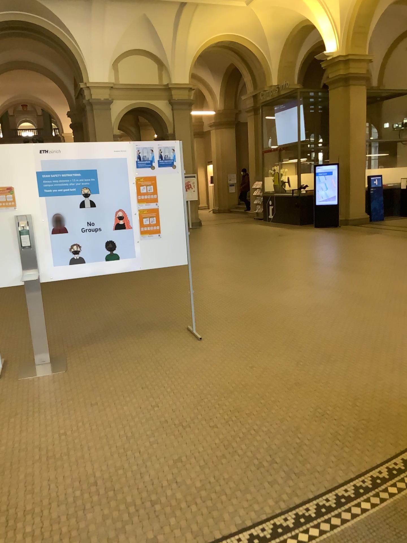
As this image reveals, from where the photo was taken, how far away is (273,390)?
3283mm

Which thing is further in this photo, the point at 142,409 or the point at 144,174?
the point at 144,174

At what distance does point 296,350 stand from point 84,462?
6.95 ft

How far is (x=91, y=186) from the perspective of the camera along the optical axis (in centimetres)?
405

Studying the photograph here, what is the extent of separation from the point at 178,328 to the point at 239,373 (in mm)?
1232

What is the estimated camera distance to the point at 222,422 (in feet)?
9.47

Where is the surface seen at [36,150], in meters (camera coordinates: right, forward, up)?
(-1.41, 3.82, 0.97)

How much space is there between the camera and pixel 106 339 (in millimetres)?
4527

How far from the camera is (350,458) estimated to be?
8.01ft

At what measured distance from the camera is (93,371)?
12.5ft

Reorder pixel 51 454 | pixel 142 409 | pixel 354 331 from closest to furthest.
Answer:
pixel 51 454 → pixel 142 409 → pixel 354 331

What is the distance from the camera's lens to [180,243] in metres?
4.43

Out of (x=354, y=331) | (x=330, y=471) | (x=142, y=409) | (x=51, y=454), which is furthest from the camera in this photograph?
(x=354, y=331)

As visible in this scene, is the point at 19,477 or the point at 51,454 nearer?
the point at 19,477

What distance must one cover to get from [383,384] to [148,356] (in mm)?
1964

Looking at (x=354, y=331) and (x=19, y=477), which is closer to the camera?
(x=19, y=477)

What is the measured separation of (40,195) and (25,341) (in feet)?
4.64

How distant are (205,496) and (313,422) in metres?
0.93

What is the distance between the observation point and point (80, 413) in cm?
309

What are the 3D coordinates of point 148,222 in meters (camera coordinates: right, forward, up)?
(-0.52, 4.29, 0.41)

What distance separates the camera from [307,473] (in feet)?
7.68

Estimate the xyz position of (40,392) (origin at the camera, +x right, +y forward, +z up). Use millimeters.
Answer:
(-1245, 3457, -973)

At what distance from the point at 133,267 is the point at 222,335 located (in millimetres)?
1098
